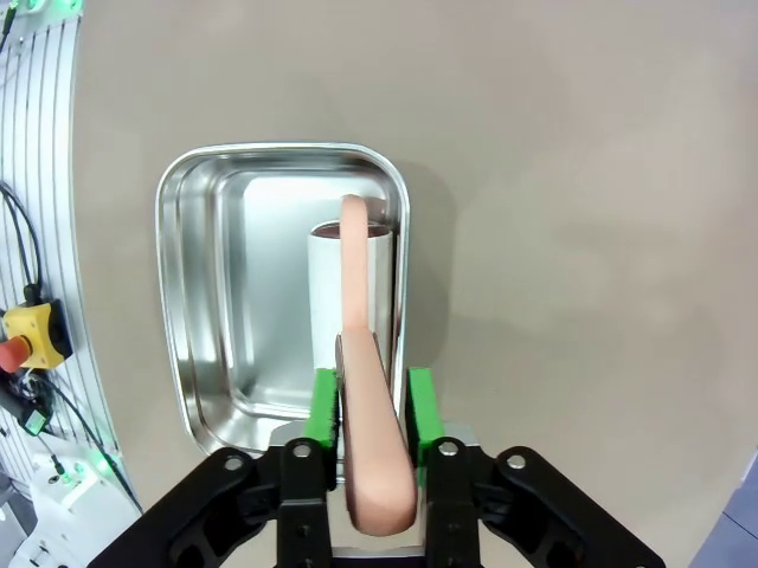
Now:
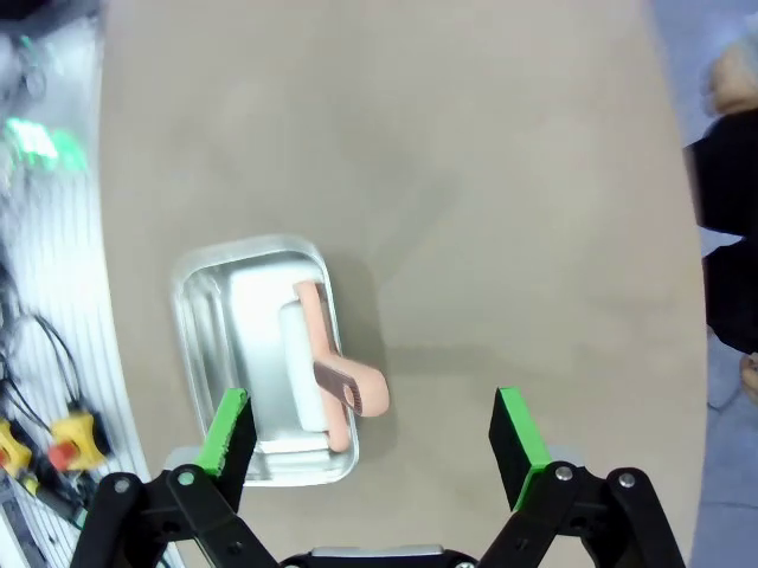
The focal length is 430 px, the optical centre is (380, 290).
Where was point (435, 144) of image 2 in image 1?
[578, 47]
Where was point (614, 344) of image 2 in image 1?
[704, 359]
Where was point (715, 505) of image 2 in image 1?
hidden
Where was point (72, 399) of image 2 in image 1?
[30, 283]
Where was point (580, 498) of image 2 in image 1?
on the gripper
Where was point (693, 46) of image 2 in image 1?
out of view
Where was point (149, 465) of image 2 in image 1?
[107, 396]
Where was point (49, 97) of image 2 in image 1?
out of view
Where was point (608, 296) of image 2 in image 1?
[717, 303]
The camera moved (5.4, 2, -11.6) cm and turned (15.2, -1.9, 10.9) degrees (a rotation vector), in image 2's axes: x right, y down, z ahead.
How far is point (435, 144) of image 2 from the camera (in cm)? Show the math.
Same point in image 1: (578, 47)
Lens distortion: too large to triangulate
Estimated depth ≈ 35.5 cm
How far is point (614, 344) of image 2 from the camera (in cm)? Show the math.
Same point in image 1: (704, 359)
Lens distortion: too large to triangulate
Estimated depth ≈ 35.1 cm
